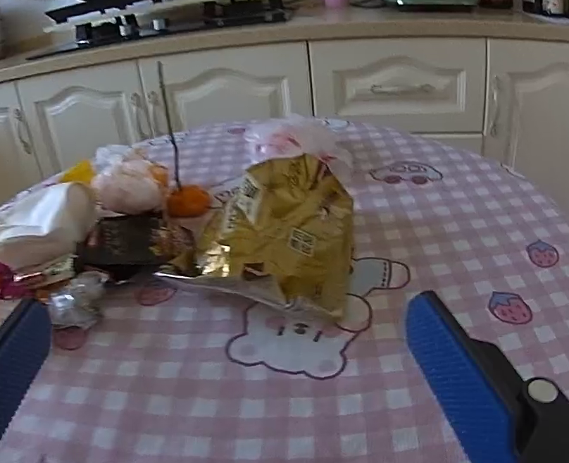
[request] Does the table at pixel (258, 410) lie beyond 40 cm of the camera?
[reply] Nope.
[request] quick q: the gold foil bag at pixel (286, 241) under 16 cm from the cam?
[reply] Nope.
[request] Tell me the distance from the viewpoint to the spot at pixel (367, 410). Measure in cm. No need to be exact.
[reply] 20 cm.
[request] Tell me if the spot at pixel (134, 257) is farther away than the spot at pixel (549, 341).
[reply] Yep.
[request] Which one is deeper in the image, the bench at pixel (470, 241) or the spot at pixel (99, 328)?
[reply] The bench at pixel (470, 241).
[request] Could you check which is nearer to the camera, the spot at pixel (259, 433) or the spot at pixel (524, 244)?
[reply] The spot at pixel (259, 433).
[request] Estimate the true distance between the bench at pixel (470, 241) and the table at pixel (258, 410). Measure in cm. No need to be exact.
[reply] 19 cm.
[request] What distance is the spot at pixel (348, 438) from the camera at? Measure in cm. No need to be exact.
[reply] 18 cm.
